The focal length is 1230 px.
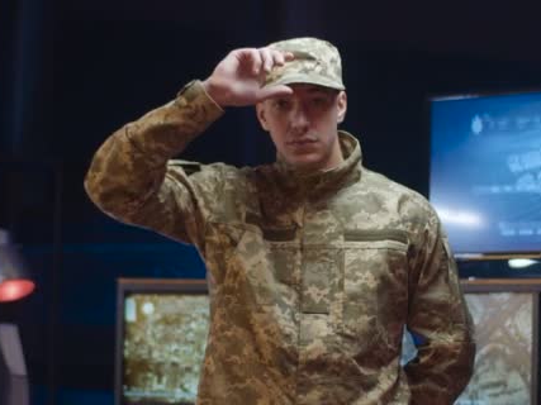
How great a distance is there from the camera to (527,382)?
2995 millimetres

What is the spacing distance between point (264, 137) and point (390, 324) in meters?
2.40

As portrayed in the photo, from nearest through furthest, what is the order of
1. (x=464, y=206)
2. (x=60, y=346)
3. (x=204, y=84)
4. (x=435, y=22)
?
(x=204, y=84) → (x=464, y=206) → (x=435, y=22) → (x=60, y=346)

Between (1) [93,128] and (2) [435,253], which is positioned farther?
(1) [93,128]

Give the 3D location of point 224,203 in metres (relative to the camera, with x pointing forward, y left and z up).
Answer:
(2.15, 0.08, 0.00)

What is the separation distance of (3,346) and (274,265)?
2.37 m

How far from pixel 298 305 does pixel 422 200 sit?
1.03ft

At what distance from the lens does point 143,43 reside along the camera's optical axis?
492 cm

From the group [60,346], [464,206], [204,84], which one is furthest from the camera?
[60,346]

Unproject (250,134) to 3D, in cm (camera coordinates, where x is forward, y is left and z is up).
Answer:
(450, 7, 25)

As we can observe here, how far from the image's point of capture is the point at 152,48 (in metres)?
4.88

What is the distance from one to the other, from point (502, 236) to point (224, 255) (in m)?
1.30

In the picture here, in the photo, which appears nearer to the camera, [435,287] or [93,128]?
[435,287]

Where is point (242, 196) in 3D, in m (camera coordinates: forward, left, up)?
(2.17, 0.05, 0.01)

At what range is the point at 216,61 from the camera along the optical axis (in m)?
4.66

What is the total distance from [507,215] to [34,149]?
239 cm

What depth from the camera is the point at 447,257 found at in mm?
2228

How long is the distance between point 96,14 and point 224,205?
3.12 m

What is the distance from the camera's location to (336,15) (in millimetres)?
4331

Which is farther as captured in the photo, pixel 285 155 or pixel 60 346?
pixel 60 346

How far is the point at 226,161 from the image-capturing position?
460 centimetres

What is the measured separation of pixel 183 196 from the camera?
2.11 m

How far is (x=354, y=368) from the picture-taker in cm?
204
